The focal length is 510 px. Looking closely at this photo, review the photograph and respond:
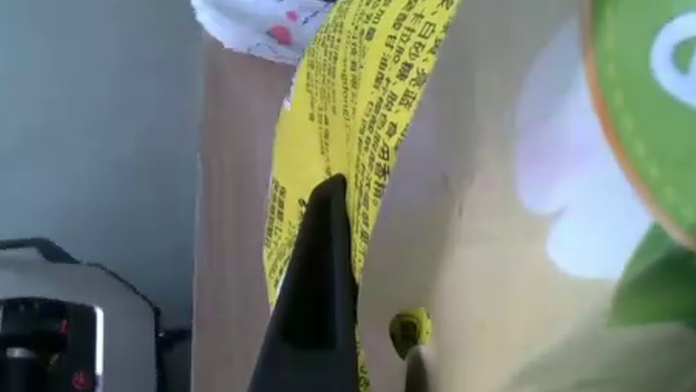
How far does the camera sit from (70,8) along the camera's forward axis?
4.922 feet

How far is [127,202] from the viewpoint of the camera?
1.215 meters

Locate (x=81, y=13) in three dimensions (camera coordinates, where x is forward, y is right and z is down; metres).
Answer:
(1.500, -0.796, -0.546)

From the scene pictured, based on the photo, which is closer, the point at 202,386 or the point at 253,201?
the point at 202,386

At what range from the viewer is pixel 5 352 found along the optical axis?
0.841 meters

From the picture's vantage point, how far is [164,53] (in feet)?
4.932

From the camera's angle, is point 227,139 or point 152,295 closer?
point 227,139

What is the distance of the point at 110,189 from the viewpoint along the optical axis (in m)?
1.227

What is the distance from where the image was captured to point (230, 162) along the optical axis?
481mm

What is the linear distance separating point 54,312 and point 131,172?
0.454 metres

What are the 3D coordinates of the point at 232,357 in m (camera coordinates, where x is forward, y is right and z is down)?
(0.384, -0.090, 0.126)

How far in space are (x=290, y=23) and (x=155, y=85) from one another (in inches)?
41.02

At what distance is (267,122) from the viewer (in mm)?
516

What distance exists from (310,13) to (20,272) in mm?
789

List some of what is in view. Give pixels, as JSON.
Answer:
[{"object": "pouch", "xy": [482, 181]}]

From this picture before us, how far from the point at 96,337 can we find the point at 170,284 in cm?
26.8

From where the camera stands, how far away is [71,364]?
2.777 feet
